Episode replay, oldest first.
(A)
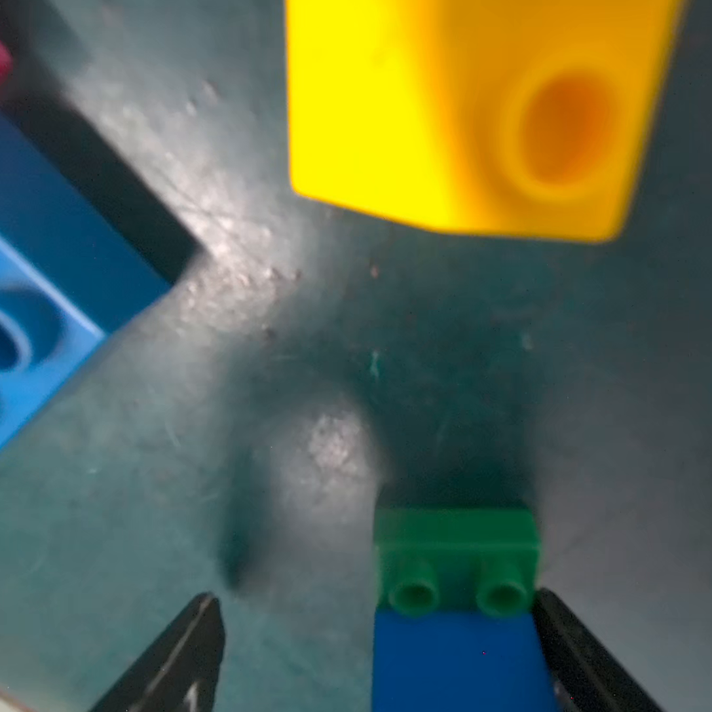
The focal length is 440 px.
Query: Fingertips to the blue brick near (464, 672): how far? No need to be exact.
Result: Measured from the fingertips, the blue brick near (464, 672) is 1 inch away.
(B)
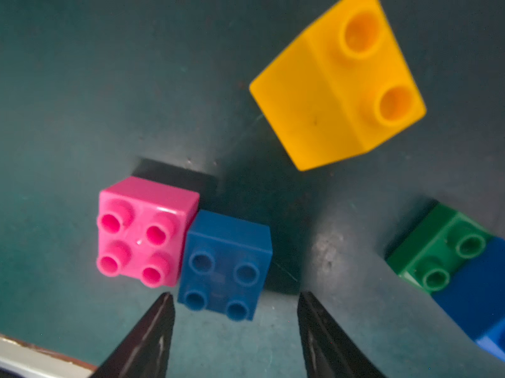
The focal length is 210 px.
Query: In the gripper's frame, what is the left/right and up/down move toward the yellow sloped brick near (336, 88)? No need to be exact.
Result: Before approaching the yellow sloped brick near (336, 88), the arm must first move 1 inch to the right and 3 inches up.
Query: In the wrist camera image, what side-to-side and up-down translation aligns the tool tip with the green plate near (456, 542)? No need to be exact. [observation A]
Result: The planar move that aligns the end effector with the green plate near (456, 542) is 1 inch to the right and 1 inch up.
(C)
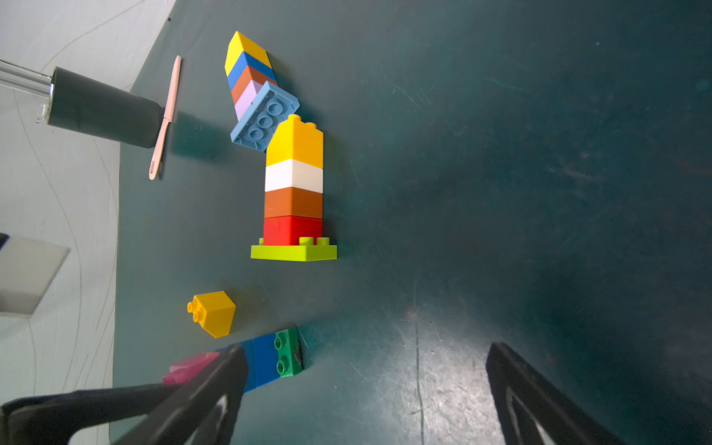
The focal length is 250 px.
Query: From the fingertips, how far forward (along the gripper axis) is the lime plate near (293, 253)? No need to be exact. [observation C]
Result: Ignoring sideways offset, the lime plate near (293, 253) is ahead of the fingertips along the gripper's axis by 3 inches.
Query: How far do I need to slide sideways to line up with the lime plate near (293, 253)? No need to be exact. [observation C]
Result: The TCP must translate sideways to align with the lime plate near (293, 253), by 2 inches to the left.
